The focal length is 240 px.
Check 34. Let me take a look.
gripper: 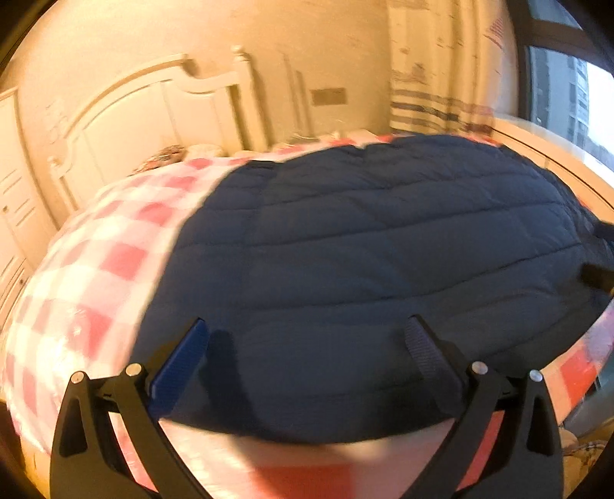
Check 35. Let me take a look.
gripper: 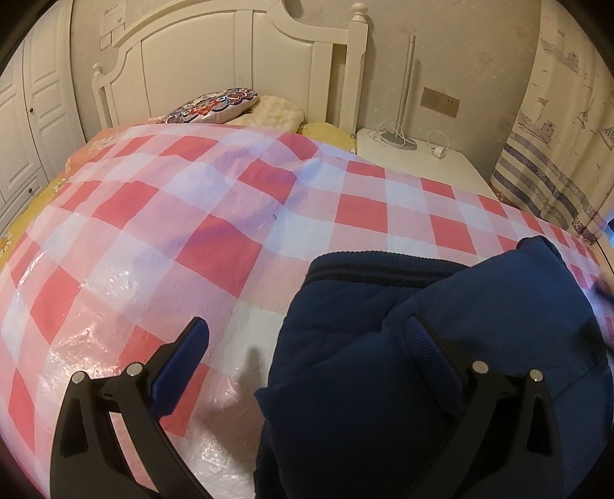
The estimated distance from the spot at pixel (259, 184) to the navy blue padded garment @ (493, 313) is 234 mm.
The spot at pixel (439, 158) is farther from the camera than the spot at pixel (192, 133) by 476 mm.
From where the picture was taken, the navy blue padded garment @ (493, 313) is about 89 mm away.
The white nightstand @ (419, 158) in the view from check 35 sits 728 mm from the camera.
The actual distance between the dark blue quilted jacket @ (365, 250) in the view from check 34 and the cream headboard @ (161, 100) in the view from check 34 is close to 1290 mm.
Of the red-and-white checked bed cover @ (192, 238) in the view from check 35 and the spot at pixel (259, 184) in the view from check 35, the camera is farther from the spot at pixel (259, 184) in the view from check 35.
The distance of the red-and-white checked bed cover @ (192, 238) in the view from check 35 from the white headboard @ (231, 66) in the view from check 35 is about 996 mm.
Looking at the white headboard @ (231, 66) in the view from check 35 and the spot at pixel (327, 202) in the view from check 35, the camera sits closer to the spot at pixel (327, 202) in the view from check 35.
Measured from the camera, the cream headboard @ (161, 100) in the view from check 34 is 841 mm away.
